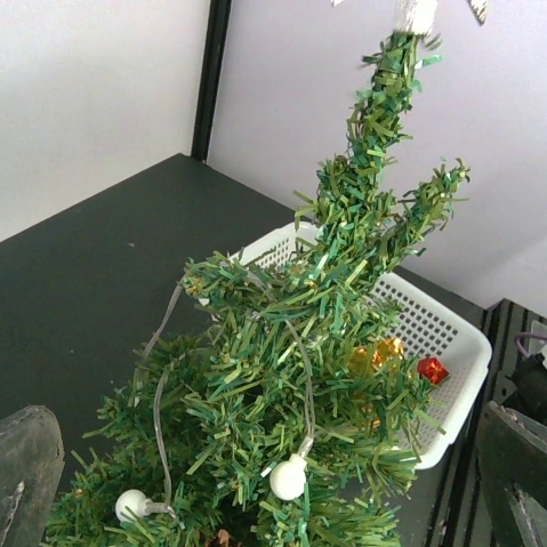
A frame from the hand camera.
* **remaining fingertip advance to the tree:** 8.6 cm
* **the tree side-to-side offset relative to the gripper:** Right by 0.5 cm
